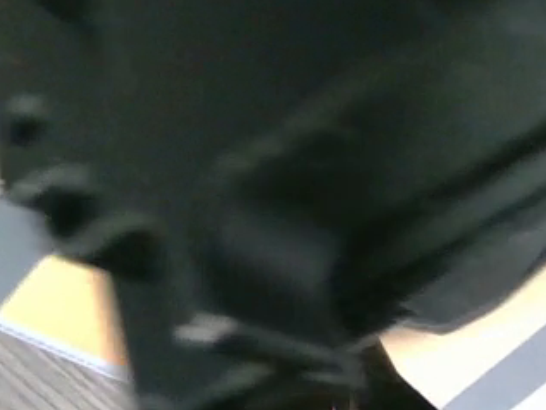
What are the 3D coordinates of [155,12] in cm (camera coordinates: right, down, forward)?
(-0.6, -1.0, 4.2)

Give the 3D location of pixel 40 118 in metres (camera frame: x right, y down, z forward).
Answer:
(-0.015, -0.006, 0.051)

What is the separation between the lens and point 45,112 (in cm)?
5.0

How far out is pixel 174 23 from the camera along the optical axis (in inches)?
1.60

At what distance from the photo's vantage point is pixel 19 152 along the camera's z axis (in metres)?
0.05

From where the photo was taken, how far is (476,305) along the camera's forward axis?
117mm

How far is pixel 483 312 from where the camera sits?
12.2cm

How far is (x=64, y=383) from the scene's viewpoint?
0.17 m

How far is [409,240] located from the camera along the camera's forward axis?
52 millimetres

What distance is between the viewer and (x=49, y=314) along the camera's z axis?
0.14 metres

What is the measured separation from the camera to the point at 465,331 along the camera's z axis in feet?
0.48

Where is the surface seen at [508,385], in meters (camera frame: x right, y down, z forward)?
(0.051, 0.038, 0.154)
